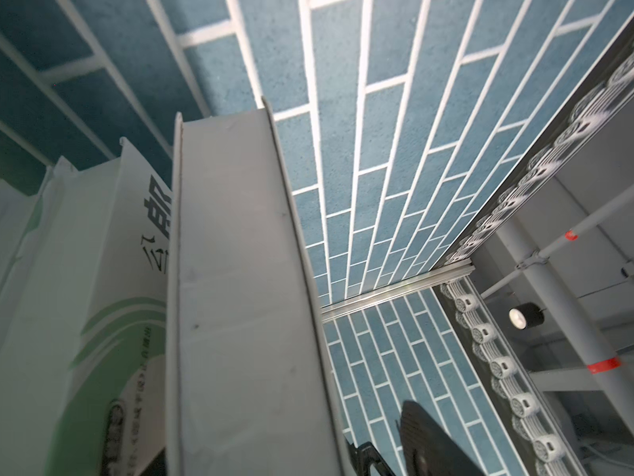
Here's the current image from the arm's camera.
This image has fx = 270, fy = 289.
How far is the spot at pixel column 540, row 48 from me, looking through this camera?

252 mm

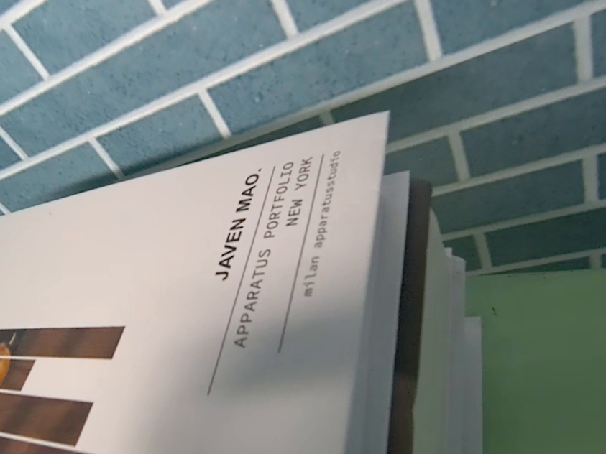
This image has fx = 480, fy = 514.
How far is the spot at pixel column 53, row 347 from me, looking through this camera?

162 mm

